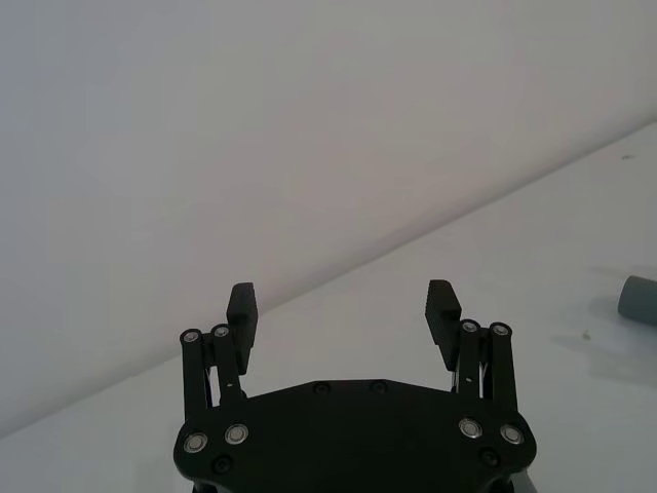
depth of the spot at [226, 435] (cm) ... 9.4
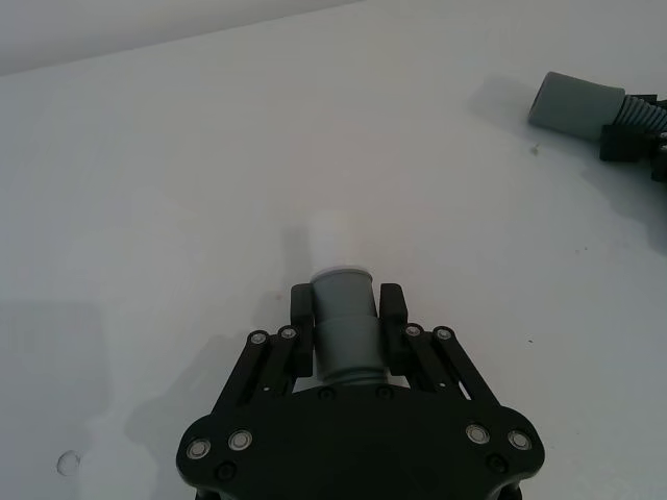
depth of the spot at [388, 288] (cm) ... 15.9
